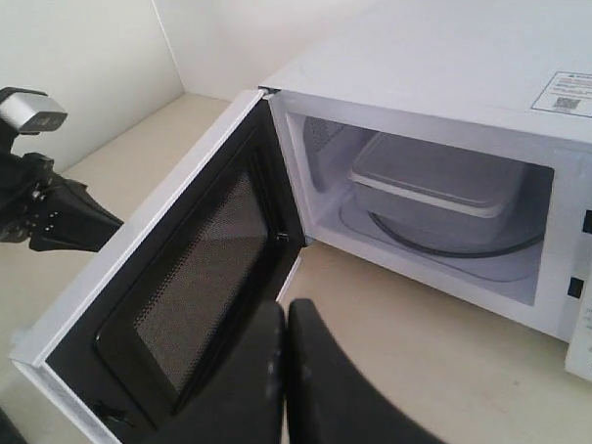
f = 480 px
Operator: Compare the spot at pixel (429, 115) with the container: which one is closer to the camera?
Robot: The spot at pixel (429, 115)
